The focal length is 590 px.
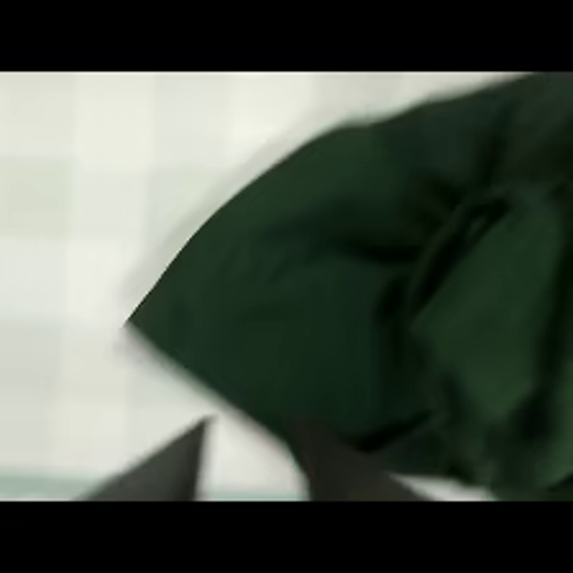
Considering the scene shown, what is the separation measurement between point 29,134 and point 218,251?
12.0 cm

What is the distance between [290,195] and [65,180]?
0.123 m

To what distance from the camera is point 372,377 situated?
323 mm

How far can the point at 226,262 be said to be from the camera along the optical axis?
328mm

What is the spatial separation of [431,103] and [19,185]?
223 mm

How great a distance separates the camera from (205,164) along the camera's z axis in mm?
312

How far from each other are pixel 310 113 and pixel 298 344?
12.3cm

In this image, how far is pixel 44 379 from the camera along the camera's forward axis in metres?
0.334

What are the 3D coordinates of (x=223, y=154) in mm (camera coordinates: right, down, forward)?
(-13, -87, 310)

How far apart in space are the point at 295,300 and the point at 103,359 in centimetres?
11.3

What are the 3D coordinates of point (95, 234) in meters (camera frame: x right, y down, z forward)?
(-0.084, -0.046, 0.321)

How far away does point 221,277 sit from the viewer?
32.9cm

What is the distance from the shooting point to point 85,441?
0.336 meters

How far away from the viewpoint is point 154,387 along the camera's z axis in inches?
12.99

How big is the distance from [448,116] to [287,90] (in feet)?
0.282

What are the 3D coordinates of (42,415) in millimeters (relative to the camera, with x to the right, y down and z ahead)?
(-118, 56, 337)

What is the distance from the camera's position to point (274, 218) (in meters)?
0.322

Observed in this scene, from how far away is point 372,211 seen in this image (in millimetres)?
319
